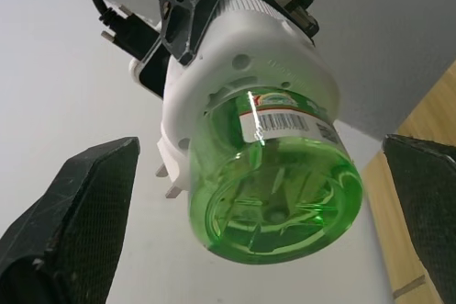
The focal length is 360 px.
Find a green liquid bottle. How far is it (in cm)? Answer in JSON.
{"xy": [276, 189], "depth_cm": 9.6}
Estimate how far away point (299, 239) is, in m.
0.106
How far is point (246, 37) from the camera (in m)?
0.111
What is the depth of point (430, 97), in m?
0.526
